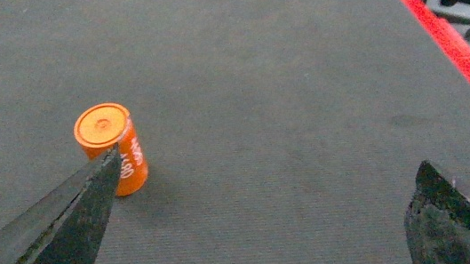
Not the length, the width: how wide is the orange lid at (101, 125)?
About 41 mm across.

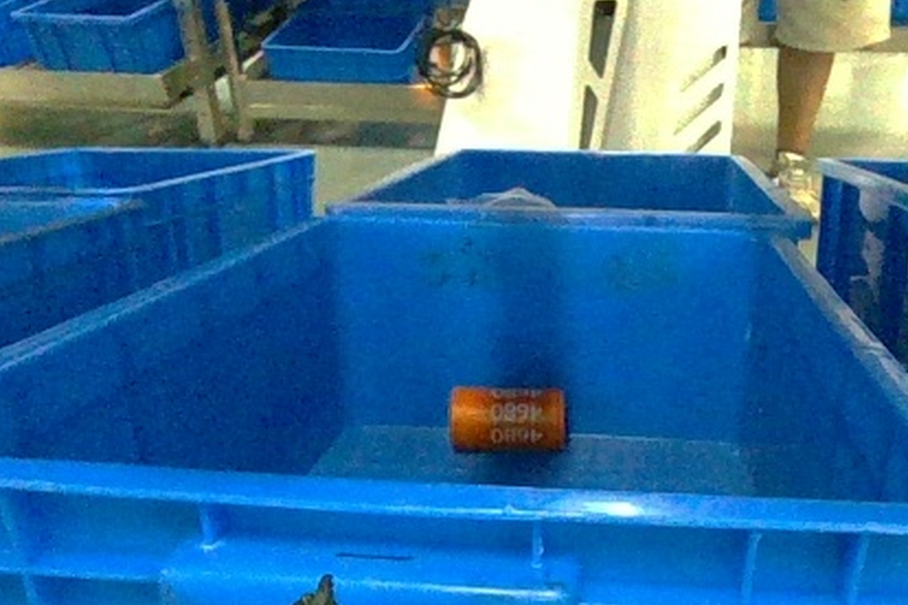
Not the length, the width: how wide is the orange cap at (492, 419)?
About 42 mm across.

